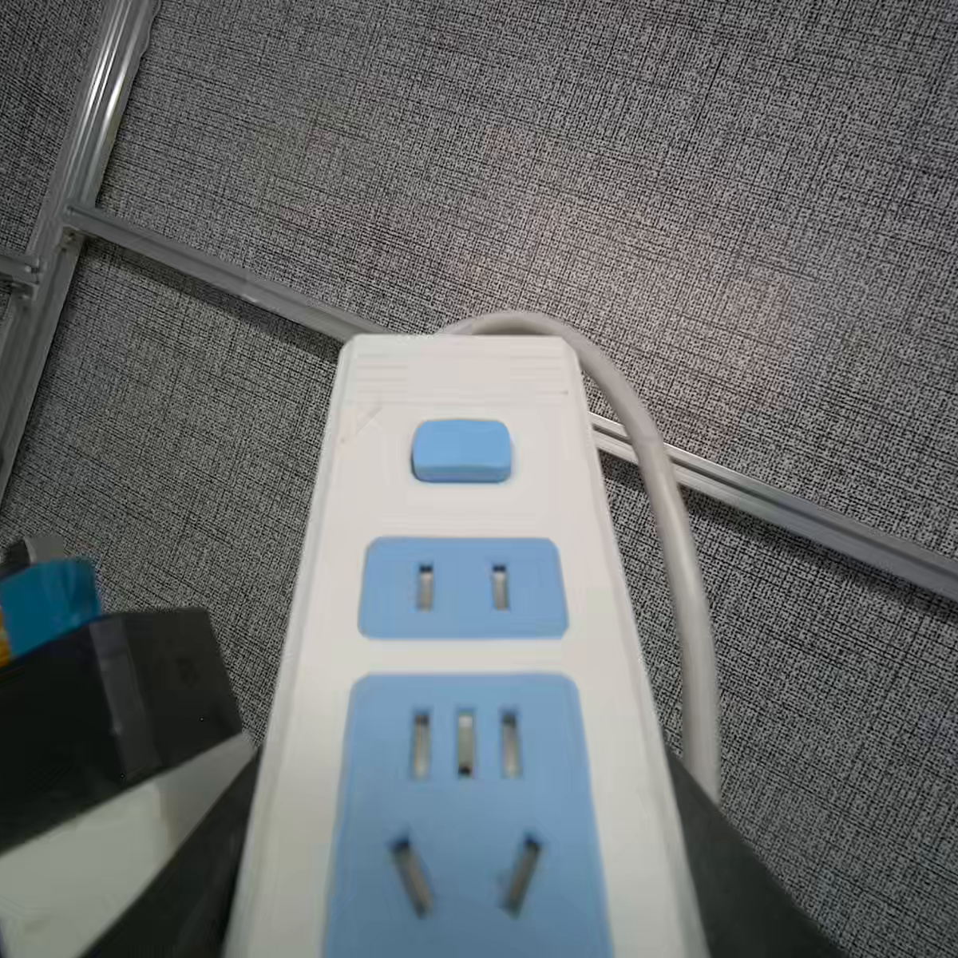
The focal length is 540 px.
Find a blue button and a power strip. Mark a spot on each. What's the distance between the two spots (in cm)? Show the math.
Blue button: pixel (461, 450), depth ~ 10.1 cm
Power strip: pixel (465, 813), depth ~ 7.1 cm
Gap in the image plane ~ 4.6 cm
Depth gap = 10.1 - 7.1 = 3.0 cm
Distance = sqrt(gap in the image plane**2 + depth gap**2) = sqrt(4.6**2 + 3.0**2) = 5.5 cm
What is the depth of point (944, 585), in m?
0.458
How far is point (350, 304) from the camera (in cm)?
63.5
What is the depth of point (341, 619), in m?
0.087
